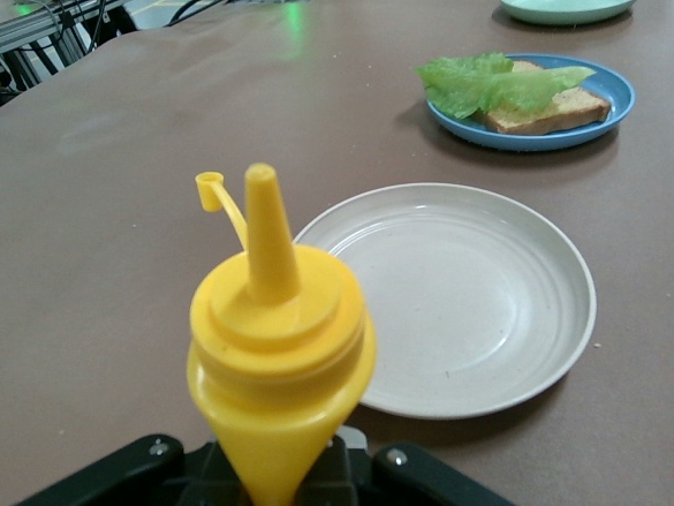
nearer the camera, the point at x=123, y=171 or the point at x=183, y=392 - The point at x=183, y=392
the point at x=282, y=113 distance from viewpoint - 54.6cm
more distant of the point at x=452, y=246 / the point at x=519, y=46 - The point at x=519, y=46
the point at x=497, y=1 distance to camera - 76.3cm
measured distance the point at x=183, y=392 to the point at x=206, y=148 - 31.3cm
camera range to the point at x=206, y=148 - 50.5cm
